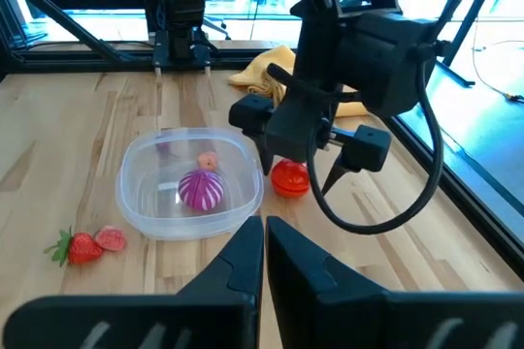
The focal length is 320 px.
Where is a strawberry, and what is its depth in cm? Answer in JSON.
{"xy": [76, 246], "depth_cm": 33.2}
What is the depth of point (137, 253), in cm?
35.4
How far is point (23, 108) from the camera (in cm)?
56.1
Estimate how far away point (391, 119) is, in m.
0.575
